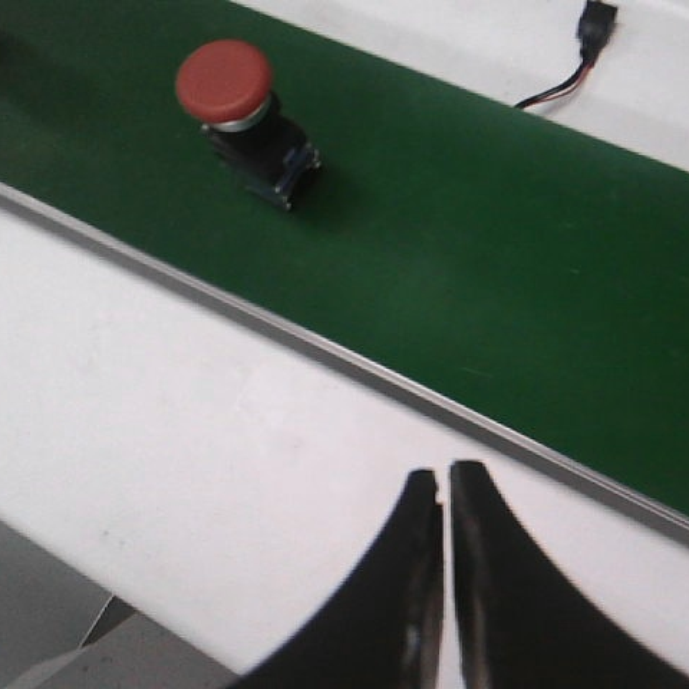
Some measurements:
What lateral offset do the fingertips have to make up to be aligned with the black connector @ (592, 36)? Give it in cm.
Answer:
My estimate is 8.6cm right.
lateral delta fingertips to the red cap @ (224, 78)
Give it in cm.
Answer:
8.5cm left, approximately.
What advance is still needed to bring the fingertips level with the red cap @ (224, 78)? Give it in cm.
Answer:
18.3cm from the fingertips.
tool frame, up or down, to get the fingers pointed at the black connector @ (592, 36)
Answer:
The gripper should go up.
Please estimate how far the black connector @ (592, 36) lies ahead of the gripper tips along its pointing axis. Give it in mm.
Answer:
Roughly 363mm ahead of the tips.
